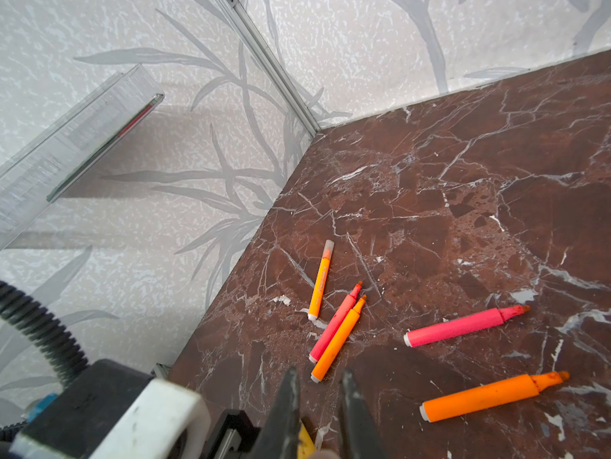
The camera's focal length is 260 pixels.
To line up with the gripper, should the red-pink pen located at (335, 321) travel right or left across the picture? -> left
The spot occupied by the thin orange pen located at (320, 282) is where the red-pink pen located at (335, 321) needs to end up; what move in the camera's left/right, up/down and forward/back directions gets it there? -> left 2.0 cm; up 4.0 cm; forward 6.1 cm
